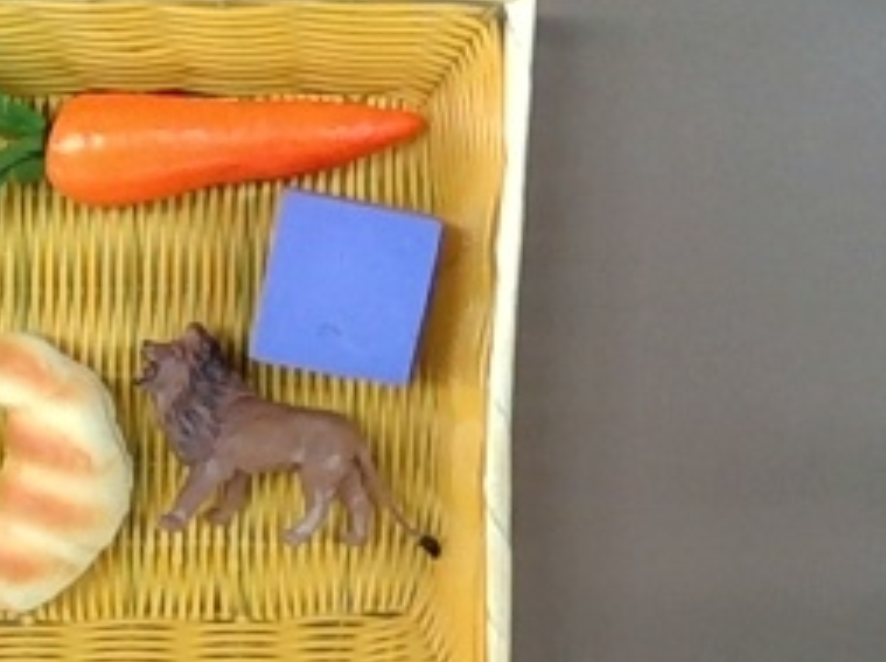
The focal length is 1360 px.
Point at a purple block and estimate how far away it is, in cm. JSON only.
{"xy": [351, 260], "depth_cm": 49.0}
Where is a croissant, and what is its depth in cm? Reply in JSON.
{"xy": [54, 513], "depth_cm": 52.3}
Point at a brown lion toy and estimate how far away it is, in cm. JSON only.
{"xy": [236, 436], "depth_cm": 52.8}
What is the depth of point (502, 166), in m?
0.489
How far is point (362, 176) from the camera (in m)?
0.543
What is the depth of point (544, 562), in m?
0.573
